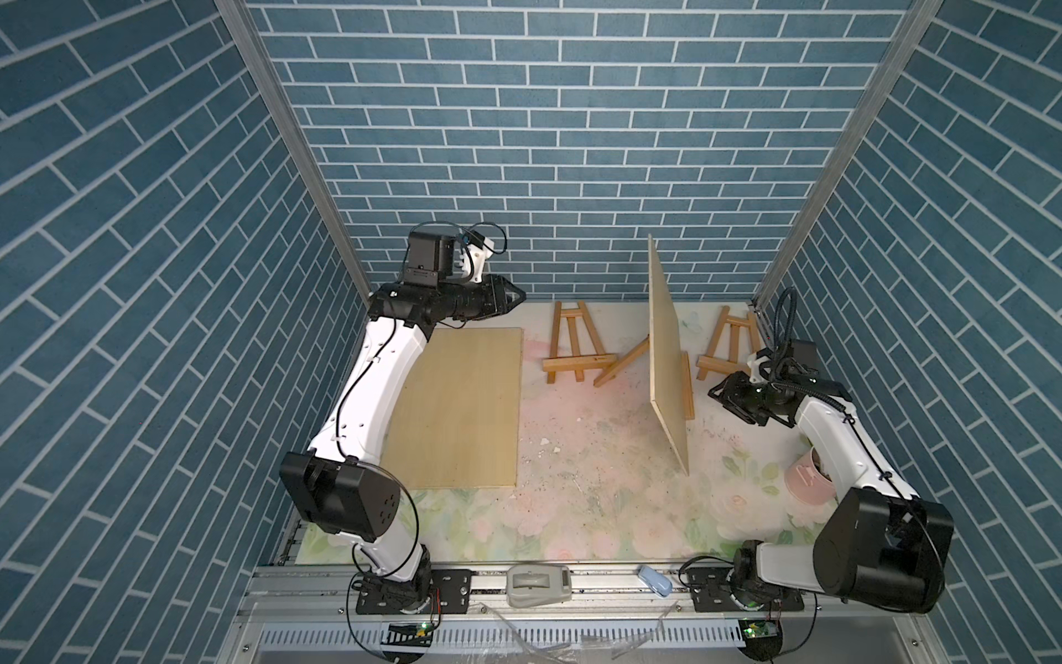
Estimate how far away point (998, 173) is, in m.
0.606
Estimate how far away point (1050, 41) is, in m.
0.541
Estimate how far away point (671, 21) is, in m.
0.731
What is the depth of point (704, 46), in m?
0.763
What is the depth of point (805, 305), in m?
1.067
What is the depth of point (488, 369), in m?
1.059
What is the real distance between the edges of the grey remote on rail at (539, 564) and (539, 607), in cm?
7.7
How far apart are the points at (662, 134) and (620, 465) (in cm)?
73.4
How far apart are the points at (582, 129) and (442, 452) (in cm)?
77.2
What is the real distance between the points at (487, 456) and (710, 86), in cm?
90.3
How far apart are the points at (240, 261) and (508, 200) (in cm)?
56.9
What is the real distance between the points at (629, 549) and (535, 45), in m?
0.979
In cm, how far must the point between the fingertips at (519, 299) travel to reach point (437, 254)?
20.5
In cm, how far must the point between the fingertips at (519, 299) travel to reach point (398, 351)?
30.0
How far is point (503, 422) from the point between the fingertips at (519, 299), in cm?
35.7
